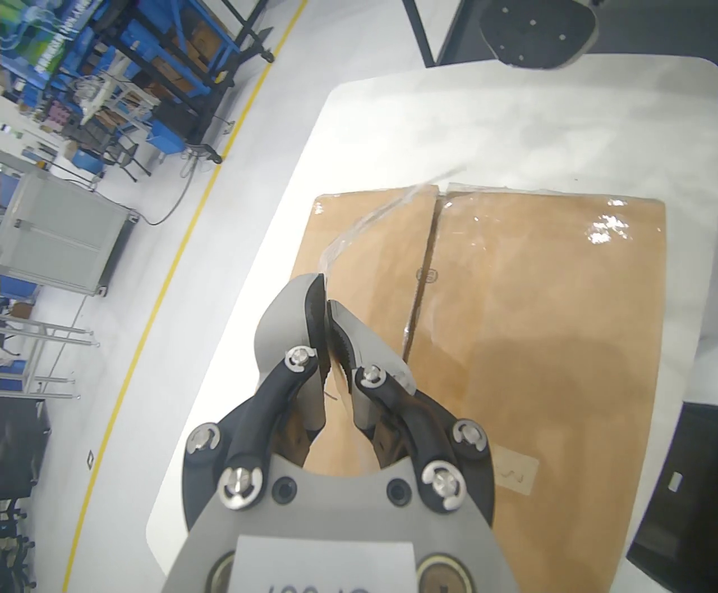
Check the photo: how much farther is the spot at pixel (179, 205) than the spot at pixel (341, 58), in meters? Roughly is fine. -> Around 0.6 meters
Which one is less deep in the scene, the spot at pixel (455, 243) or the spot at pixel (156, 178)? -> The spot at pixel (455, 243)
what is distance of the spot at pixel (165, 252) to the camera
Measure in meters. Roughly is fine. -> Around 2.2 meters
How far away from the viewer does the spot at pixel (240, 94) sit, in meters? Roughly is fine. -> Around 2.3 meters
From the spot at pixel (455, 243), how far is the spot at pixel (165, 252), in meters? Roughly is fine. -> Around 2.5 meters
